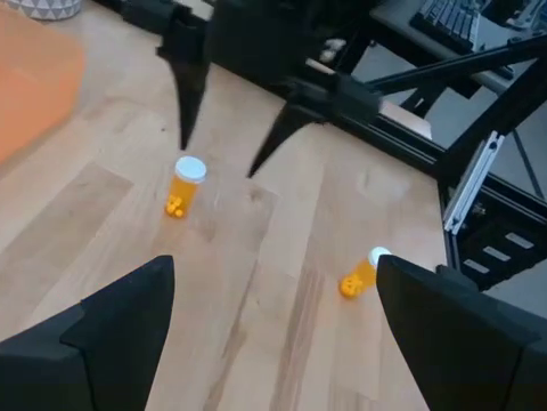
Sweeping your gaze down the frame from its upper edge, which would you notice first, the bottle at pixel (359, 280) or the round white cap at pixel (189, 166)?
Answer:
the round white cap
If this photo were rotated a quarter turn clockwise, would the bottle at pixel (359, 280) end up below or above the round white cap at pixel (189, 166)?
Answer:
below
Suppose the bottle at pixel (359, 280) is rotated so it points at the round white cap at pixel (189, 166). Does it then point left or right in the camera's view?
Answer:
left
